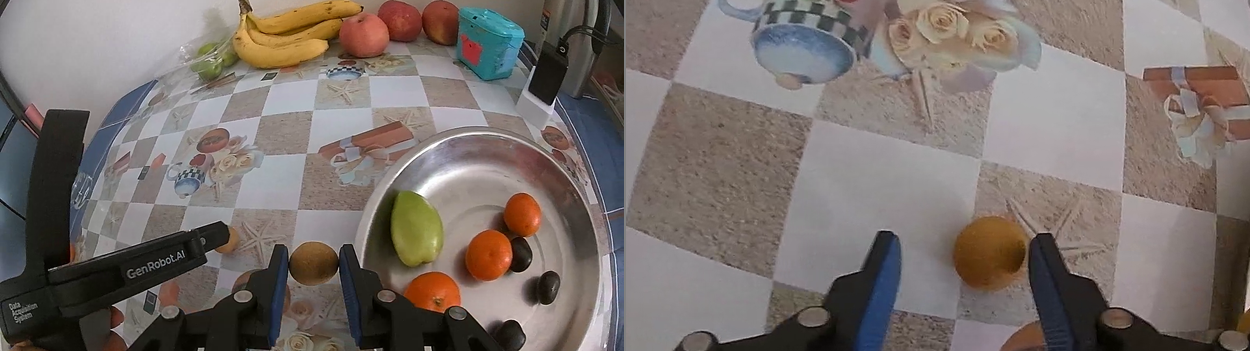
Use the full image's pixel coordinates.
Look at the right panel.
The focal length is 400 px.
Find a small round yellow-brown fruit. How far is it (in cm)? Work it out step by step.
Position in the image: (990, 251)
Edges: (981, 290), (997, 216)
Size in the image = sqrt((997 - 981)^2 + (290 - 216)^2) = 76 px
Real size ≈ 2.5 cm
Depth = focal length * real size / size in the image = 400 * 2.5 / 76 = 13.2 cm
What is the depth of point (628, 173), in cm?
11.6
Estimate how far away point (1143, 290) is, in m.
0.154
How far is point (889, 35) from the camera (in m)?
0.159
